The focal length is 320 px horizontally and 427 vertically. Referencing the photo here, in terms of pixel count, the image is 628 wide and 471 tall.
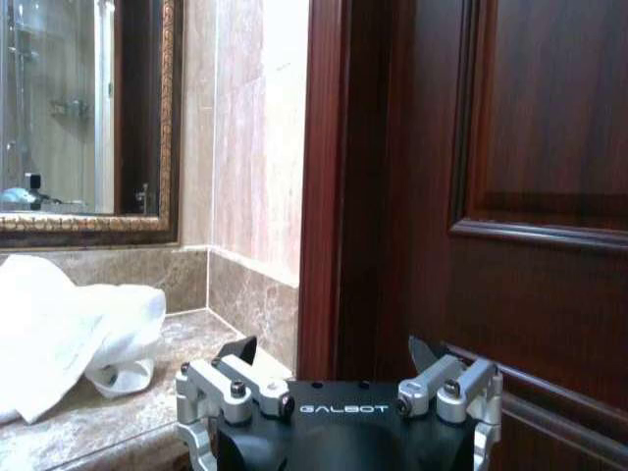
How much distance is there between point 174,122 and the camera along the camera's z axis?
2.378 ft

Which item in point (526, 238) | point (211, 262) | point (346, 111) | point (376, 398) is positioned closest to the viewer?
point (376, 398)

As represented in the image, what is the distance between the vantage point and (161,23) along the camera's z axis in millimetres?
697

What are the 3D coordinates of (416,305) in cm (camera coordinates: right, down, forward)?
(15.5, 7.7, 49.6)

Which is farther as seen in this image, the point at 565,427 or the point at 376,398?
the point at 565,427

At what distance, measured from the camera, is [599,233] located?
0.337m

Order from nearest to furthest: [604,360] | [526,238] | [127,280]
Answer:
[604,360] < [526,238] < [127,280]

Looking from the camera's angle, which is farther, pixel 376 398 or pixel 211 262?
pixel 211 262

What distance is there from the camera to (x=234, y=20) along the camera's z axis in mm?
753

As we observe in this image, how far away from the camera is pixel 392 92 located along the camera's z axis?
526 mm

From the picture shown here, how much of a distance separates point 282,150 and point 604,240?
0.473 m

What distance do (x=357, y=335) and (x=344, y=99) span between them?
0.278 meters

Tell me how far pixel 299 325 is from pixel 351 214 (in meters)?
0.160

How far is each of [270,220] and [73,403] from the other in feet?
1.204

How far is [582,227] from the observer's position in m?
0.349

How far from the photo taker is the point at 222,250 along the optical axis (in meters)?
0.776

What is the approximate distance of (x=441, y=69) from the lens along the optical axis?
0.467 metres

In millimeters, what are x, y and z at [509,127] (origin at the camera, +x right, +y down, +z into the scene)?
(245, -107, 403)

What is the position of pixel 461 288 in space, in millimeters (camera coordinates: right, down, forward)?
(203, 52, 446)

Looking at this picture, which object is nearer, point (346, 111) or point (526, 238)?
point (526, 238)

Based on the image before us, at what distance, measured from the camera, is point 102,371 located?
456mm

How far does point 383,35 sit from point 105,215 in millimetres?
601

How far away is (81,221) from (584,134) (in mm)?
807
